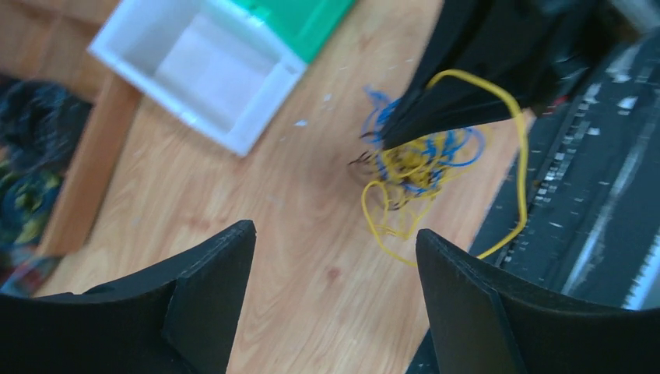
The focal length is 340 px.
Estimate how much forward motion is left before the fingertips draw even with the knot at (44, 114).
It's 21.3 cm.
By how much should the gripper move forward to bring its tips level with the wooden divider tray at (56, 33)?
29.0 cm more.
What is the lateral distance, with direction, from the gripper tips to the wooden divider tray?
32.1 cm to the left.
L/R offset to the knot at (44, 114) from the tips?
Close to 32.7 cm to the left.
